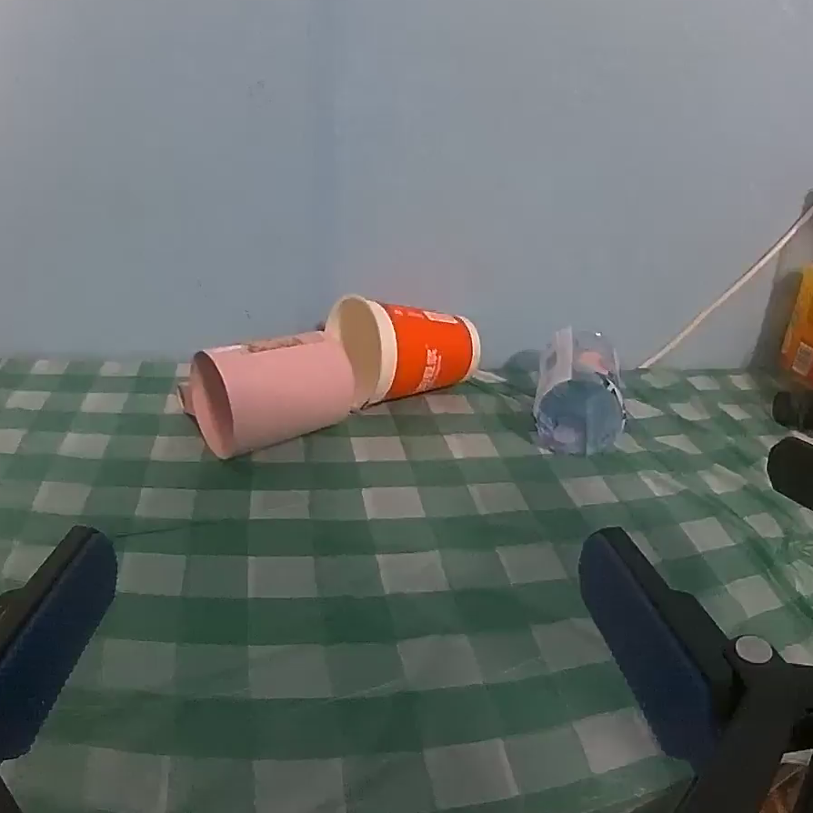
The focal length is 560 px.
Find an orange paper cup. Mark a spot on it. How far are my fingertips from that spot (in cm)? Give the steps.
Where the fingertips would meet: pixel (343, 510), depth ~ 13.1 cm
Orange paper cup: pixel (401, 350), depth ~ 40.8 cm
Forward = object depth - fingertip depth = 40.8 - 13.1 = 27.7 cm
Right of the fingertips ~ 4.2 cm
Down from the fingertips ~ -4.5 cm
Straight-line distance = sqrt(forward**2 + right**2 + down**2) = sqrt(27.7**2 + 4.2**2 + (-4.5)**2) = 28.4 cm
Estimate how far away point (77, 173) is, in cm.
41.3
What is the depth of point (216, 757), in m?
0.183
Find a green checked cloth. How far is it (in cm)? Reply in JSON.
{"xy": [346, 683], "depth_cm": 22.4}
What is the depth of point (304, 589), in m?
0.274
